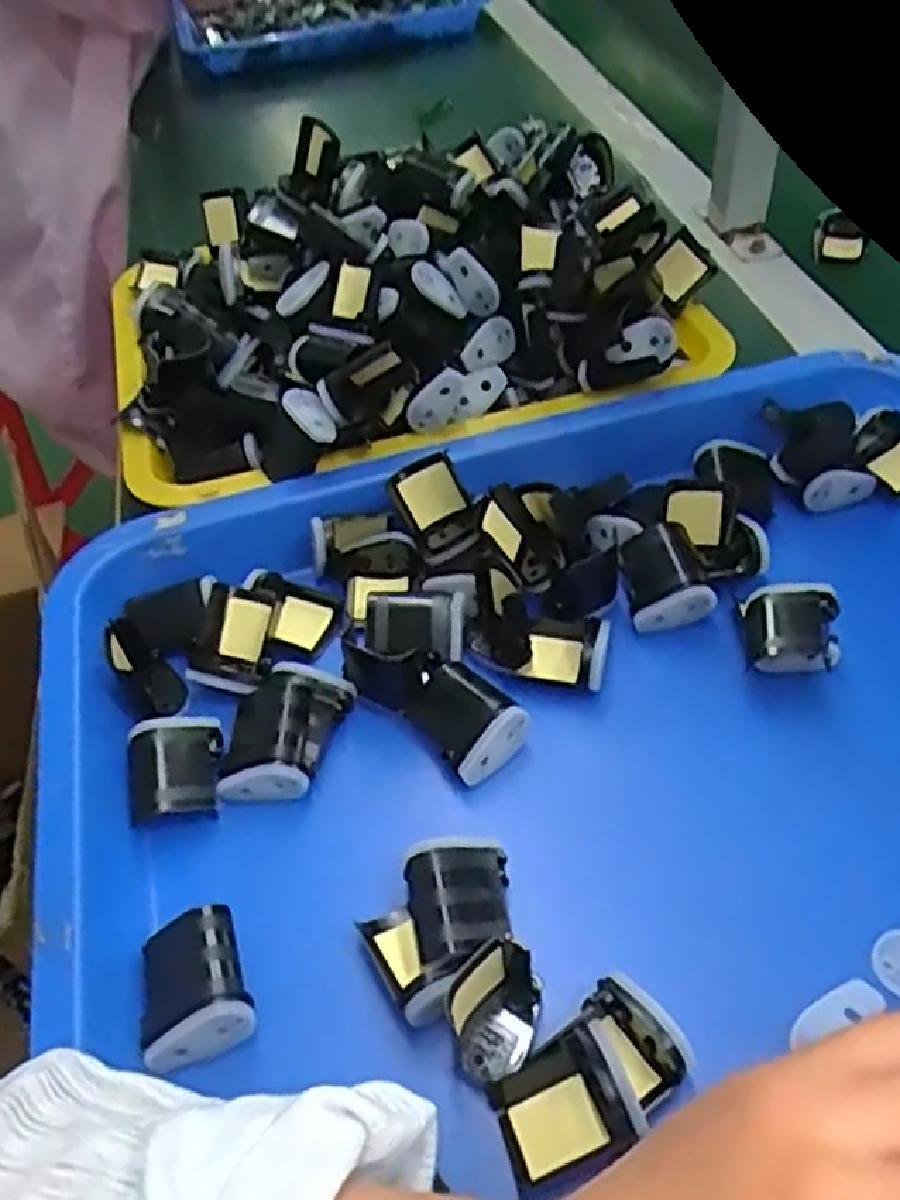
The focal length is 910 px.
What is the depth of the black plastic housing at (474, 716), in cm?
36.2
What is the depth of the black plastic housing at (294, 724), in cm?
36.2
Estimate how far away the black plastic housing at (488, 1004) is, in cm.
29.1
